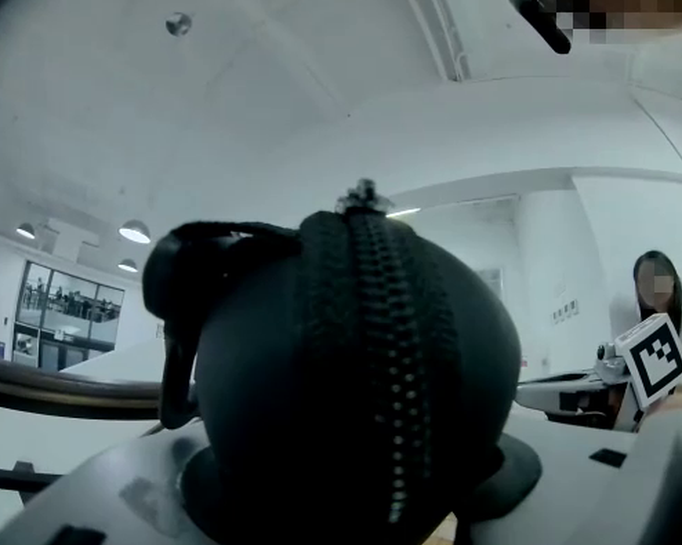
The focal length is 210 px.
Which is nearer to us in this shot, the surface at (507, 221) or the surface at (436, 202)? the surface at (436, 202)
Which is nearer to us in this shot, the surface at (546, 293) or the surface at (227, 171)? the surface at (546, 293)
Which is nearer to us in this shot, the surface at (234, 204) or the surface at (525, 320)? the surface at (525, 320)
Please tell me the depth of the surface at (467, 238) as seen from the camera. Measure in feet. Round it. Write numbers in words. nine feet
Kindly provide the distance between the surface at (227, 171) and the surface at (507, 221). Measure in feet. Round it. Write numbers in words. fourteen feet
